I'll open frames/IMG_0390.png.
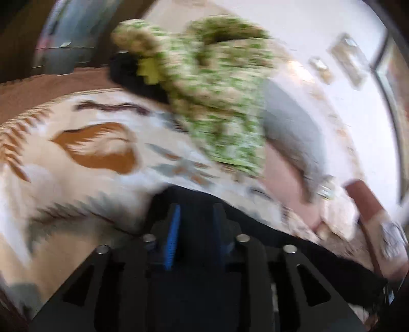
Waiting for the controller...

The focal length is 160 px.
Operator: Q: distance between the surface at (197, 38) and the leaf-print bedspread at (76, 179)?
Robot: 487 mm
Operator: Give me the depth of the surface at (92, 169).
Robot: 168 mm
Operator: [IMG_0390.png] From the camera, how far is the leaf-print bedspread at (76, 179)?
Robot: 149 mm
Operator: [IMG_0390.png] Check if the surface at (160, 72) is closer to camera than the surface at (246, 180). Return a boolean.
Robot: True
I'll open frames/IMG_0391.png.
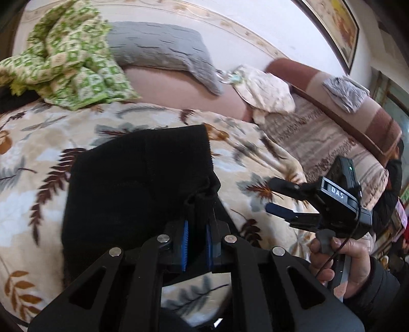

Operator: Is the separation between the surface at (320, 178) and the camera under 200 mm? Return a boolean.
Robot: True
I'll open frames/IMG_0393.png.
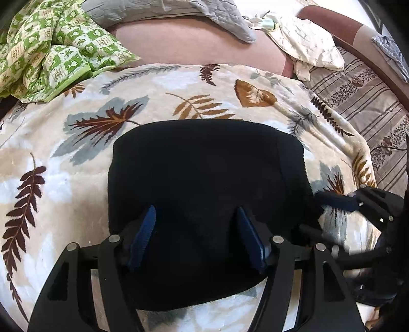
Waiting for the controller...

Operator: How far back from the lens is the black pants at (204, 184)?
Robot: 125 mm
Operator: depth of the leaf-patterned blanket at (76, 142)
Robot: 162 mm
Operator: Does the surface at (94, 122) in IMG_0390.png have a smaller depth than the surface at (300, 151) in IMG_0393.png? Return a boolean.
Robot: False
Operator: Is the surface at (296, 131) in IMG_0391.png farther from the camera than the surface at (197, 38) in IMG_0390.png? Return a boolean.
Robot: True
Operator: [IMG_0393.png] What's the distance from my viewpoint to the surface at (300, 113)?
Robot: 302 mm
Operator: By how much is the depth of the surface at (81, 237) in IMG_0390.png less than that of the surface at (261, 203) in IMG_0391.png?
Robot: 209 mm
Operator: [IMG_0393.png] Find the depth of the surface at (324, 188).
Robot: 181 mm
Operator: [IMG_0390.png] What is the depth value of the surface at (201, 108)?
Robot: 419 mm
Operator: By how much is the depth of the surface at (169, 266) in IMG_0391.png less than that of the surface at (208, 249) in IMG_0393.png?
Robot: 38 mm
